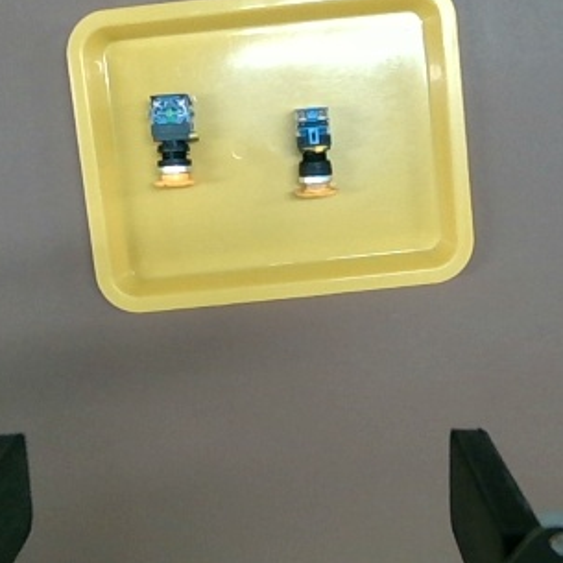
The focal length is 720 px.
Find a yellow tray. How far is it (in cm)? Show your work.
Pixel: (366, 52)
Edge pixels: (83, 164), (465, 126)
Size in the image = √((465 - 83)² + (164 - 126)²) = 384 px
True size ≈ 33.2 cm
Distance = focal length × true size / size in the image = 720 × 33.2 / 384 = 62.3 cm
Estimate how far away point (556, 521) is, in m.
0.669
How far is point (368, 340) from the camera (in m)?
0.655
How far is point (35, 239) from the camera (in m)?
0.652
